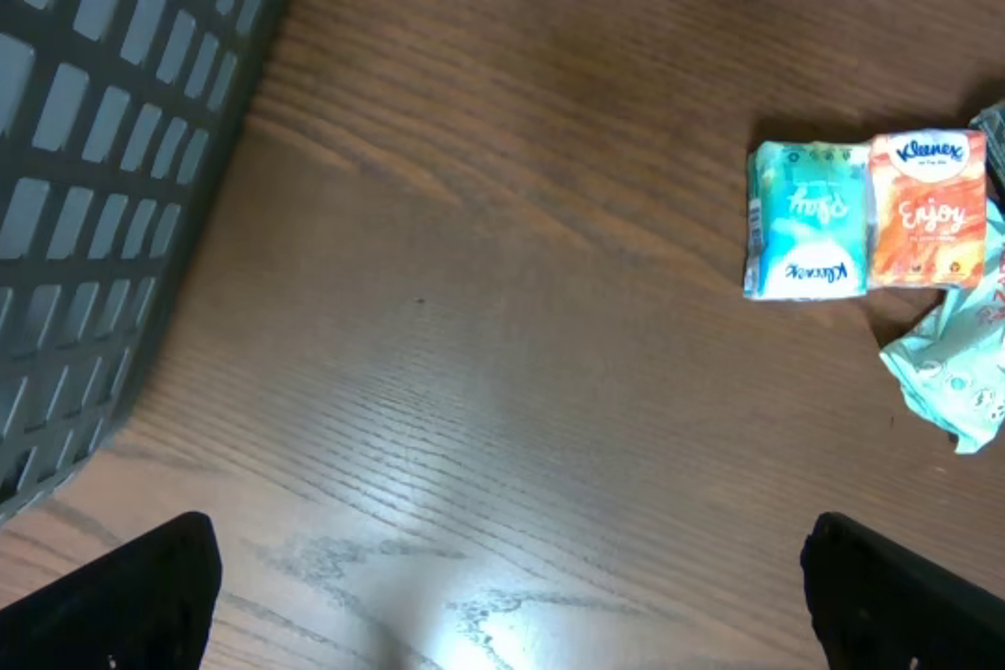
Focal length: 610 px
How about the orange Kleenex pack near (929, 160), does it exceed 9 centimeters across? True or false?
false

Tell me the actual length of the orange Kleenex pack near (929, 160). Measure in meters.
About 0.073 meters, I think.

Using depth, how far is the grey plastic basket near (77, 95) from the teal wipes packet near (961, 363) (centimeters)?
They're about 37.1 centimeters apart.

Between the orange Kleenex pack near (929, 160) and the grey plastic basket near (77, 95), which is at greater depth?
Looks like the orange Kleenex pack.

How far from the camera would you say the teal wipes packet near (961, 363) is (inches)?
It's 11.1 inches away.

